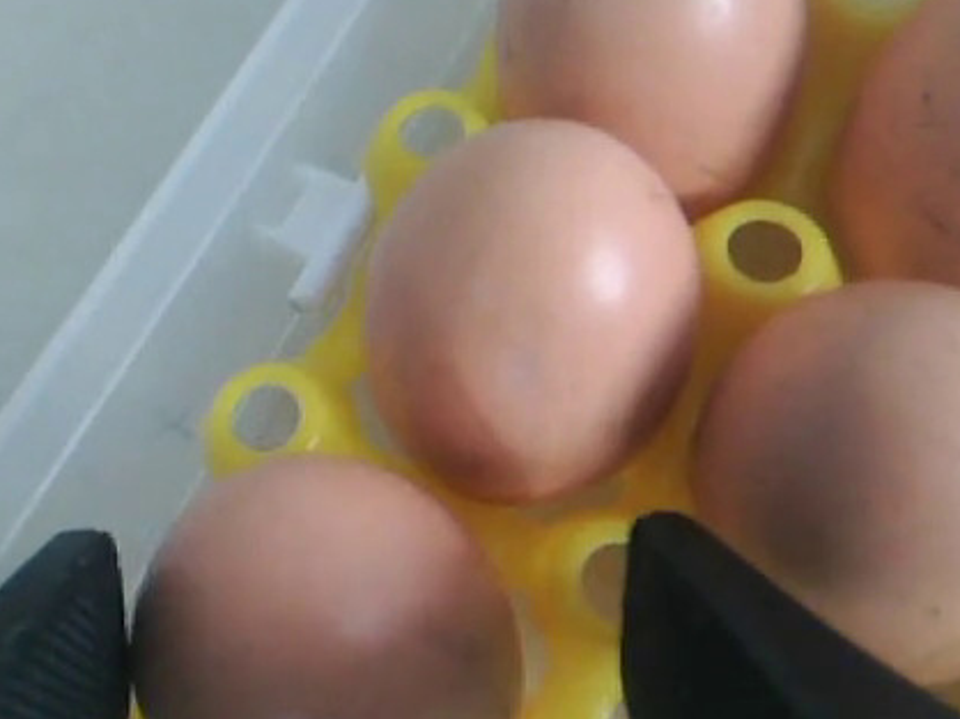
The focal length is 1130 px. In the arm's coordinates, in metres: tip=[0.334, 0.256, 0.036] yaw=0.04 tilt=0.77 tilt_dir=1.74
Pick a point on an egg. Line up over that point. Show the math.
Egg: pixel (327, 655)
Where the gripper would land: (371, 608)
Offset right in the picture ≈ -0.003 m
Offset up in the picture ≈ -0.006 m
Picture right, in the arm's axes = (cos(yaw), sin(yaw)) = (cos(0.04), sin(0.04)) = (0.999, 0.040)
Picture up, in the arm's axes = (-sin(yaw), cos(yaw)) = (-0.040, 0.999)
Move = offset right · picture right + offset up · picture up = -0.003 · (0.999, 0.040) + (-0.006) · (-0.040, 0.999) = (-0.003, -0.006) m
Goal = tip + move = (0.334, 0.256) + (-0.003, -0.006) = (0.331, 0.250) m
Distance to move = √((-0.003)² + (-0.006)²) = 0.007 m
Lined up before moving (within 0.02 m)? 0.007 < 0.02, so yes
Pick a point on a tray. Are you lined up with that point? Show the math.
Tray: pixel (258, 416)
Where the gripper would land: (371, 608)
Offset right in the picture ≈ -0.018 m
Offset up in the picture ≈ 0.029 m
Picture right, in the arm's axes = (cos(yaw), sin(yaw)) = (cos(0.04), sin(0.04)) = (0.999, 0.040)
Picture up, in the arm's axes = (-sin(yaw), cos(yaw)) = (-0.040, 0.999)
Move = offset right · picture right + offset up · picture up = -0.018 · (0.999, 0.040) + 0.029 · (-0.040, 0.999) = (-0.019, 0.028) m
Goal = tip + move = (0.334, 0.256) + (-0.019, 0.028) = (0.315, 0.284) m
Distance to move = √((-0.019)² + 0.028²) = 0.034 m
Lined up (within 0.02 m)? 0.034 ≥ 0.02, so no
